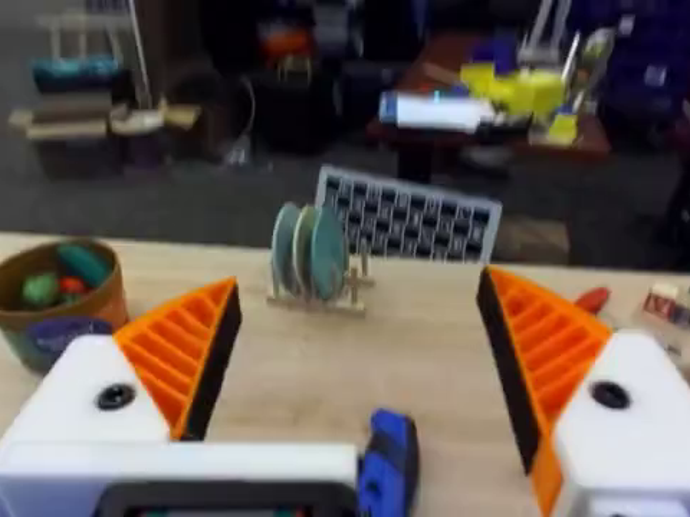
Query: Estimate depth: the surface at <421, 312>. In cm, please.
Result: 66.8
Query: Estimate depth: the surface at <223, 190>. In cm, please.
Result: 310.0
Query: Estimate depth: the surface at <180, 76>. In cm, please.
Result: 362.2
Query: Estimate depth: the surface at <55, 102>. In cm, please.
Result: 338.7
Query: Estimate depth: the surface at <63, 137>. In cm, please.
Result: 313.1
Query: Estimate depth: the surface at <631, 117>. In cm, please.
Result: 370.3
